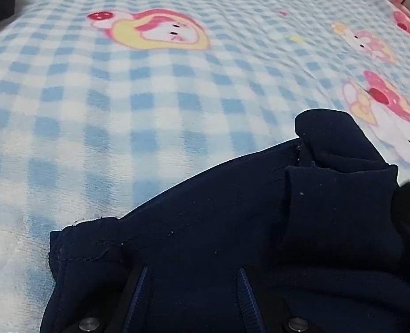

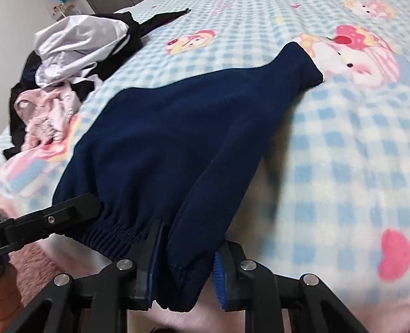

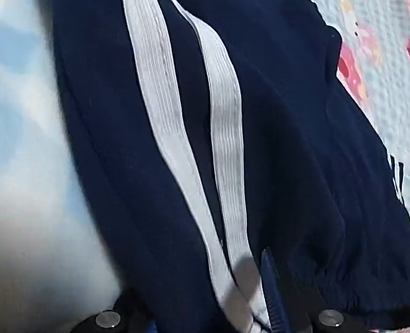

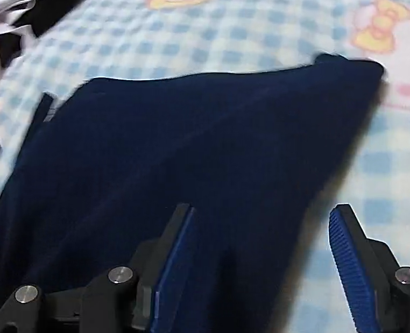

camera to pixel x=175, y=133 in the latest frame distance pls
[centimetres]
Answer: Around 19.0 cm.
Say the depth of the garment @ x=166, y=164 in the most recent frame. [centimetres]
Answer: That's 17.8 cm.
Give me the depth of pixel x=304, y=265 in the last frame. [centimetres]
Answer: I'd estimate 14.8 cm.
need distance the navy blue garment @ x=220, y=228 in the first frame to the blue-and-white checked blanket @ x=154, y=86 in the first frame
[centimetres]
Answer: Approximately 9.8 cm.
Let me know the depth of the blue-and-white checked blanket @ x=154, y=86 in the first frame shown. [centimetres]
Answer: Estimated at 16.3 cm.
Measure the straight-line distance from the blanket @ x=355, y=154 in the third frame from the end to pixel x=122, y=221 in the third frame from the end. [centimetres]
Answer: About 17.7 cm.
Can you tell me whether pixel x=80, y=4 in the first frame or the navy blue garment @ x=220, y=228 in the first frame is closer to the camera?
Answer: The navy blue garment @ x=220, y=228 in the first frame is closest.
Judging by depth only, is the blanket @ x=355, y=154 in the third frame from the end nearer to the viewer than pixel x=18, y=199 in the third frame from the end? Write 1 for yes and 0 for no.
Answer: 1
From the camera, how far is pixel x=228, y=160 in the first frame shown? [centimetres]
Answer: 14.2 cm or so.
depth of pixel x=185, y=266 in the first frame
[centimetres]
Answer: It's roughly 10.3 cm from the lens.
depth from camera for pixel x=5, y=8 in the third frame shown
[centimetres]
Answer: It's 6.7 cm away.
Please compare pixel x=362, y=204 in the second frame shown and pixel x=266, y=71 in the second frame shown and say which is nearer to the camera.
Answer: The nearer one is pixel x=362, y=204 in the second frame shown.
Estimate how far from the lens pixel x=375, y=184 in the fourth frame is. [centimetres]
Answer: It's roughly 15.1 cm from the lens.
